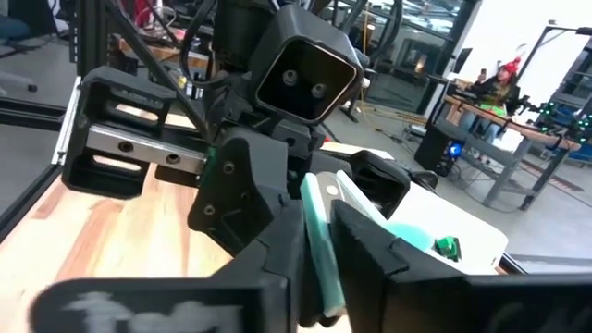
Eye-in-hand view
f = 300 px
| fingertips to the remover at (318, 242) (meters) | 0.013 |
